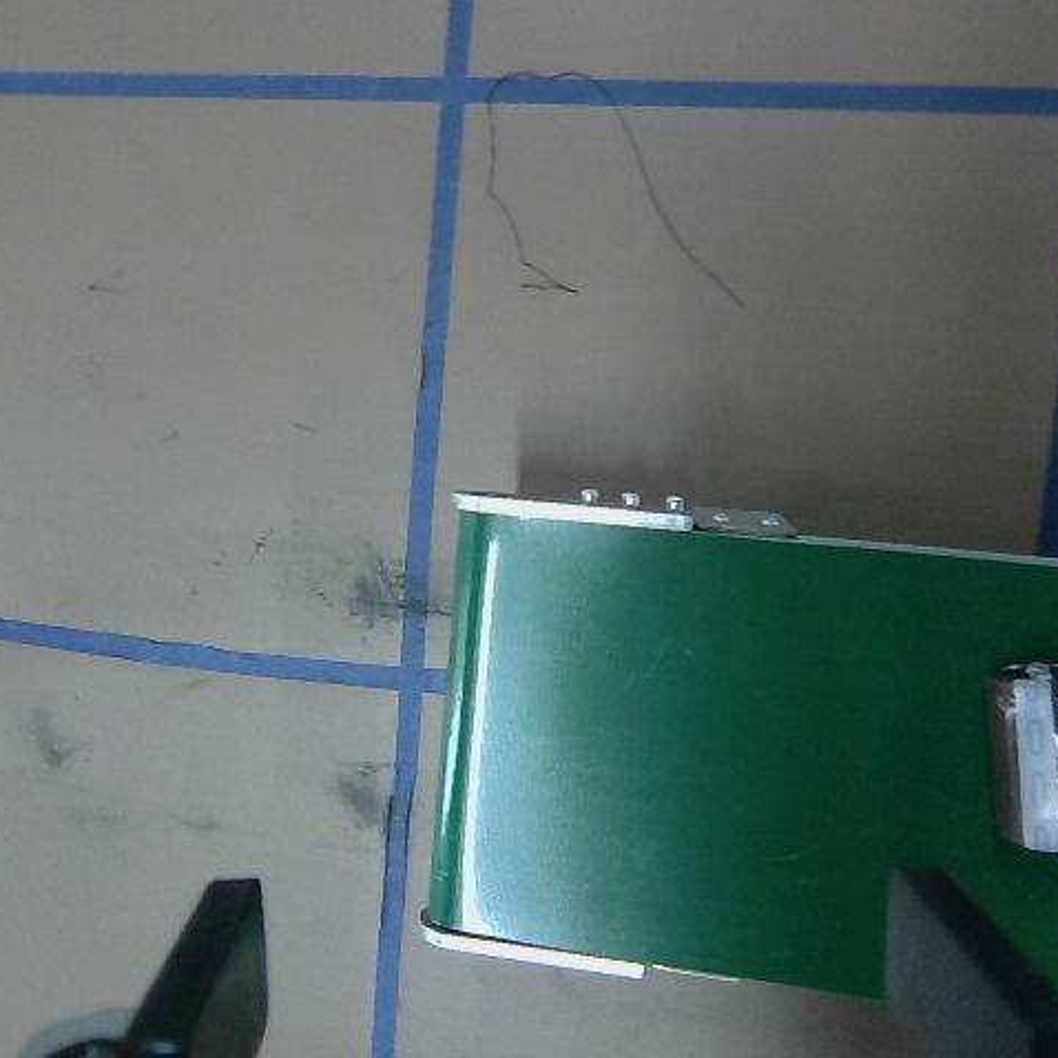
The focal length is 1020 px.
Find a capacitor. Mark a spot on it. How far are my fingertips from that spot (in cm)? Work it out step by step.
Where the fingertips would meet: at (567, 898), depth ~ 16.0 cm
Capacitor: at (1045, 724), depth ~ 31.6 cm
Forward = object depth - fingertip depth = 31.6 - 16.0 = 15.6 cm
Right of the fingertips ~ 15.9 cm
Down from the fingertips ~ 0.3 cm
Straight-line distance = sqrt(forward**2 + right**2 + down**2) = sqrt(15.6**2 + 15.9**2 + 0.3**2) = 22.3 cm
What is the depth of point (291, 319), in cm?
43.1
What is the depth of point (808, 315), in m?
0.394
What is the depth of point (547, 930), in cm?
35.9
